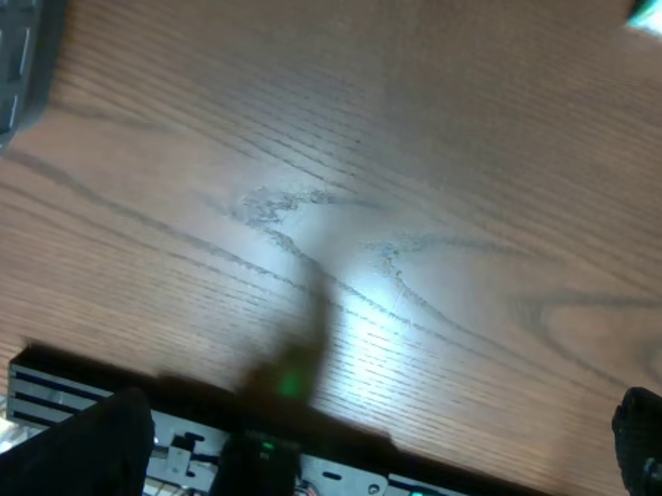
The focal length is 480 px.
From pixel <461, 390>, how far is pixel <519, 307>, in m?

My estimate is 0.084 m.

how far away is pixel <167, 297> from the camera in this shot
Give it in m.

Roughly 0.371 m.

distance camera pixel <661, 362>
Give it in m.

Maybe 0.336 m.

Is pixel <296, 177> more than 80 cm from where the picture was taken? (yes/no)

No.

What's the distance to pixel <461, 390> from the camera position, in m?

About 0.369 m.

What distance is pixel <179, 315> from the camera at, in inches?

14.8 in.

